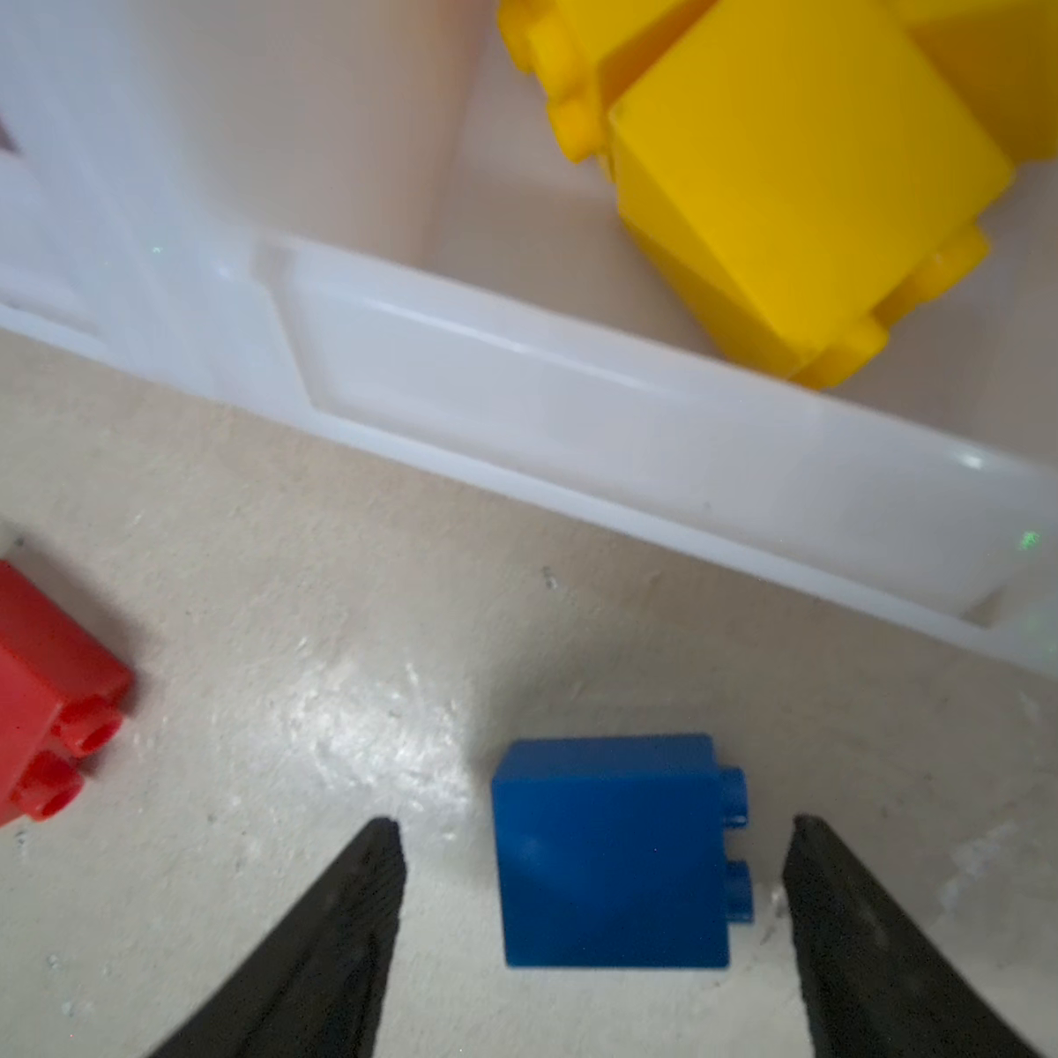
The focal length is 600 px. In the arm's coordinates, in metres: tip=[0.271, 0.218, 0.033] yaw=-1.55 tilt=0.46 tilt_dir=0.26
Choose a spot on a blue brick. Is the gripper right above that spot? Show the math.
Blue brick: pixel (625, 887)
Going straight down, the gripper lands at: (593, 840)
Offset right in the picture ~ 0.006 m
Offset up in the picture ~ -0.007 m
Picture right, in the arm's axes = (cos(yaw), sin(yaw)) = (cos(-1.55), sin(-1.55)) = (0.021, -1.000)
Picture up, in the arm's axes = (-sin(yaw), cos(yaw)) = (1.000, 0.021)
Move = offset right * picture right + offset up * picture up = 0.006 * (0.021, -1.000) + (-0.007) * (1.000, 0.021) = (-0.007, -0.006) m
Target = tip + move = (0.271, 0.218) + (-0.007, -0.006) = (0.264, 0.212) m
Distance to move = sqrt((-0.007)**2 + (-0.006)**2) = 0.009 m
Lined up (within 0.02 m)? 0.009 < 0.02, so yes
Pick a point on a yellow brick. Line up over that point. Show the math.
Yellow brick: pixel (808, 163)
Going straight down, the gripper lands at: (593, 840)
Offset right in the picture ~ 0.030 m
Offset up in the picture ~ 0.091 m
Picture right, in the arm's axes = (cos(yaw), sin(yaw)) = (cos(-1.55), sin(-1.55)) = (0.021, -1.000)
Picture up, in the arm's axes = (-sin(yaw), cos(yaw)) = (1.000, 0.021)
Move = offset right * picture right + offset up * picture up = 0.030 * (0.021, -1.000) + 0.091 * (1.000, 0.021) = (0.092, -0.028) m
Target = tip + move = (0.271, 0.218) + (0.092, -0.028) = (0.363, 0.190) m
Distance to move = sqrt(0.092**2 + (-0.028)**2) = 0.096 m
Lined up before moving (within 0.02 m)? 0.096 >= 0.02, so no
